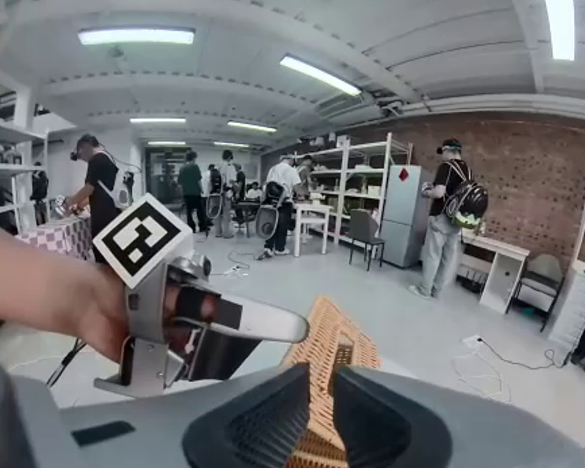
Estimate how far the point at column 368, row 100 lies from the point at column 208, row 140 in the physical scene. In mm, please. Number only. 5023
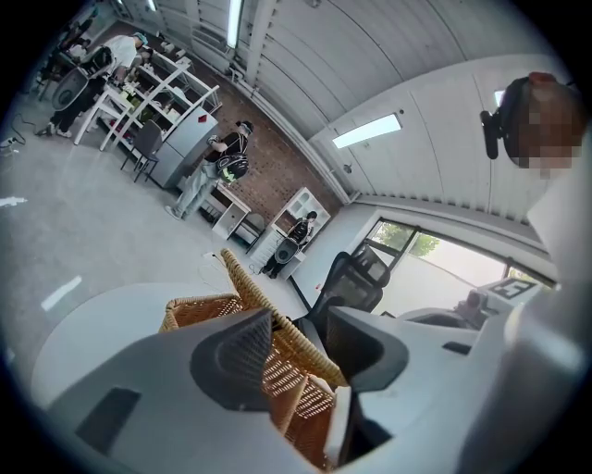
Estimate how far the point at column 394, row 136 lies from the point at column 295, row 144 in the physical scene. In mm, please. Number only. 2125
